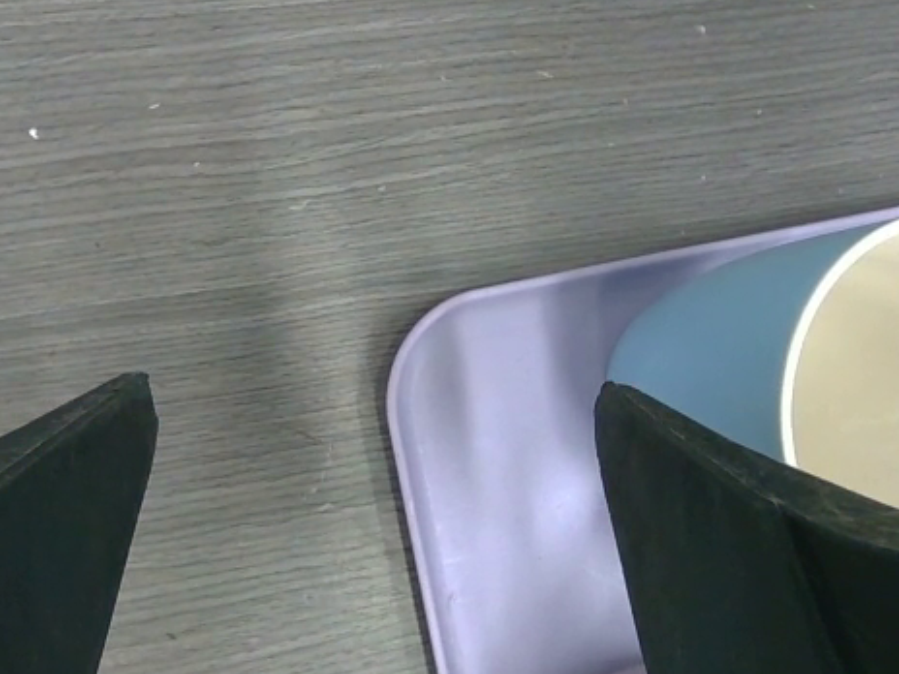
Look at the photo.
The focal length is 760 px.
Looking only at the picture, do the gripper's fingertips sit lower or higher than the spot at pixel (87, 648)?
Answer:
Higher.
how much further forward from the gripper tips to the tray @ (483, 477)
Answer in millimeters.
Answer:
29
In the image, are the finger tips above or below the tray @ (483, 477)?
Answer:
Above.
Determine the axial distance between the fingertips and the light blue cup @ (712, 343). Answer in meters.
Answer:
0.024
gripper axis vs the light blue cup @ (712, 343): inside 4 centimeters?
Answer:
No.
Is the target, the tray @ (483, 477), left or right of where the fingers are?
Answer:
right
